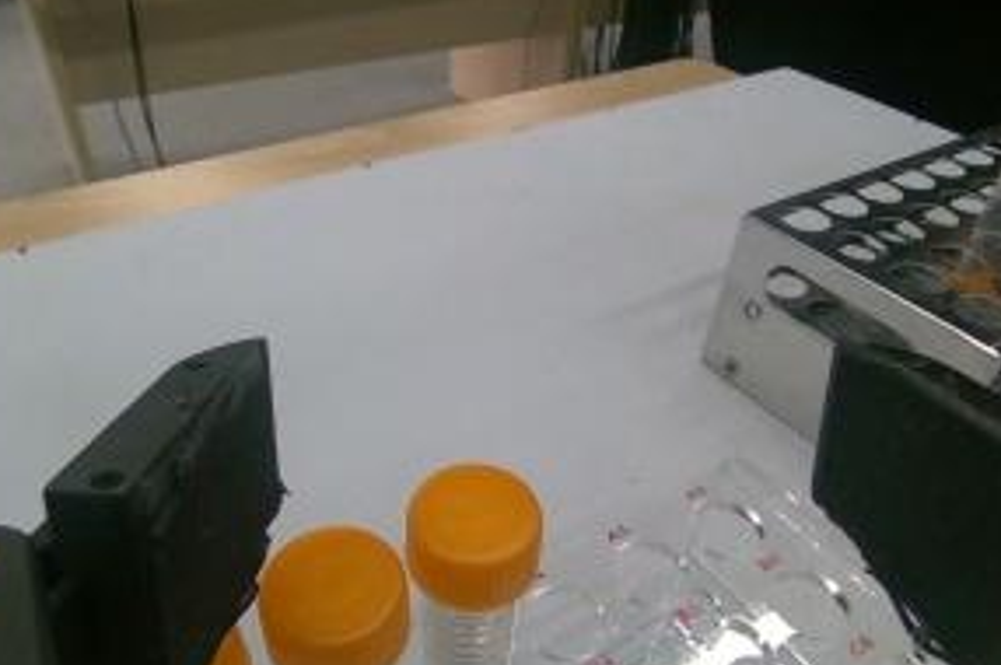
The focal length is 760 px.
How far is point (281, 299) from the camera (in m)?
0.361
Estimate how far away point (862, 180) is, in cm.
31.2
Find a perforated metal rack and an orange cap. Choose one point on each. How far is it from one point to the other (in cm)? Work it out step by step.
Perforated metal rack: pixel (862, 260), depth ≈ 26.3 cm
Orange cap: pixel (330, 593), depth ≈ 10.3 cm
Offset in the image plane ≈ 17.1 cm
Depth offset = 26.3 - 10.3 = 16.0 cm
Straight-line distance = sqrt(offset in the image plane^2 + depth offset^2) = sqrt(17.1^2 + 16.0^2) = 23.4 cm
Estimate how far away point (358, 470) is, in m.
0.280
